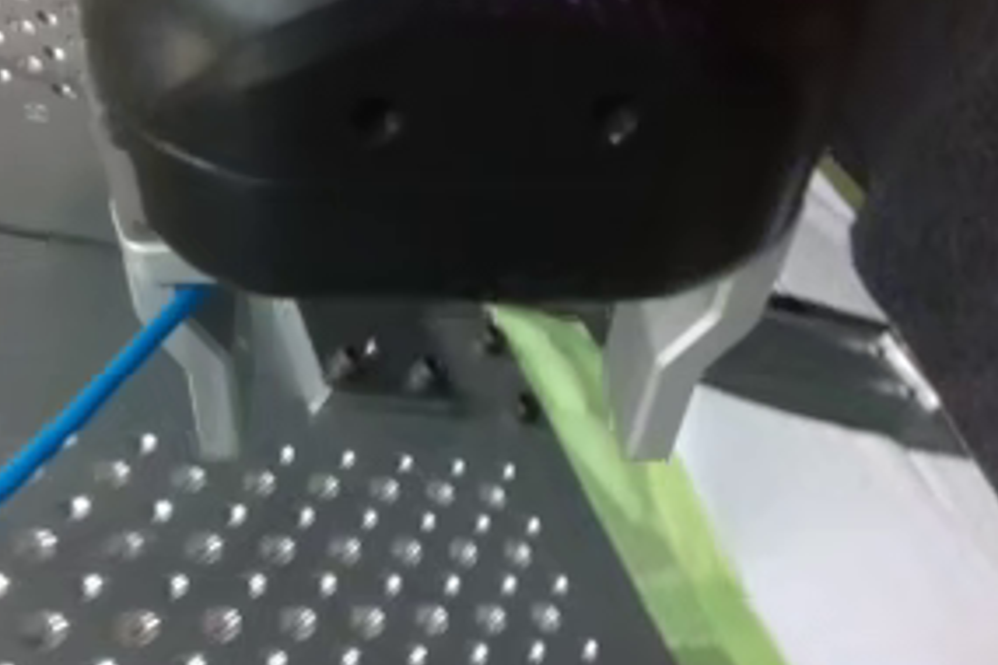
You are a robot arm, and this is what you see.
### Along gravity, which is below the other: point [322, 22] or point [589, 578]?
point [589, 578]

